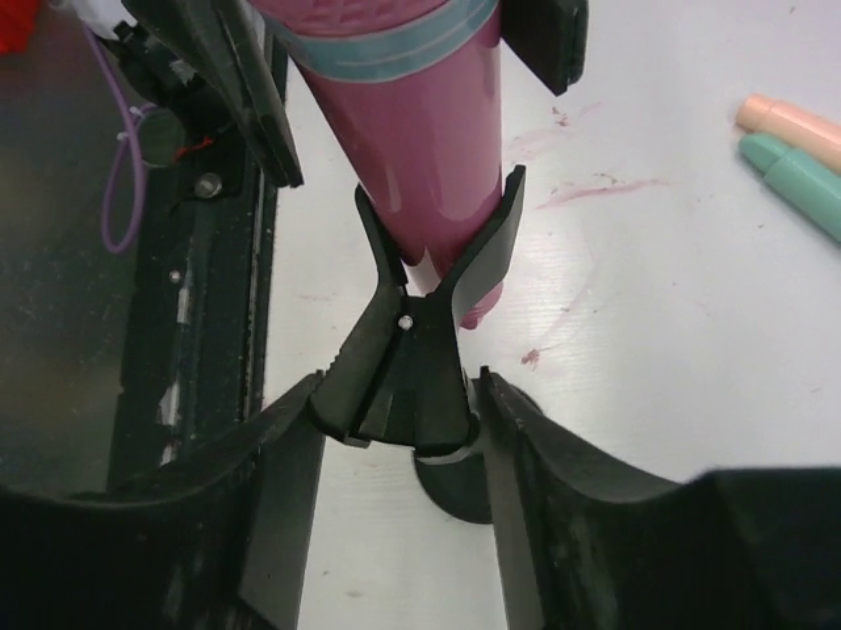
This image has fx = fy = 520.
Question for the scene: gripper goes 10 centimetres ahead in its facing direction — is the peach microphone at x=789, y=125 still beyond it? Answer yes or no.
Yes
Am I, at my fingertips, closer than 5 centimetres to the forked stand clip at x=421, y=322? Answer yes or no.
Yes
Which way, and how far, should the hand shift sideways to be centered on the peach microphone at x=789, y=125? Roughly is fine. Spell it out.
Thirty centimetres right
